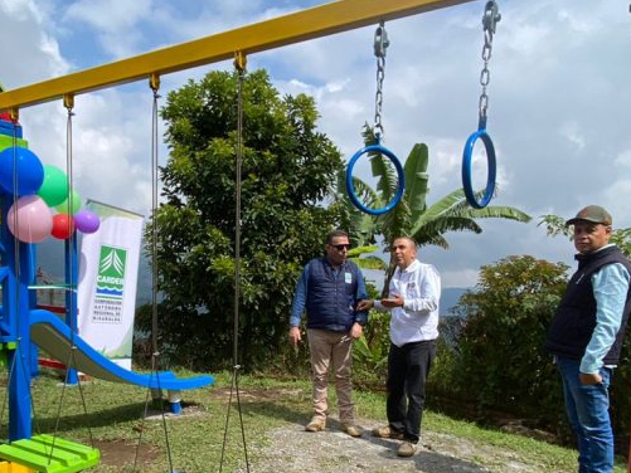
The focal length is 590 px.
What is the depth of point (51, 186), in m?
5.277
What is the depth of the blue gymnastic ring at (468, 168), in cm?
214.6
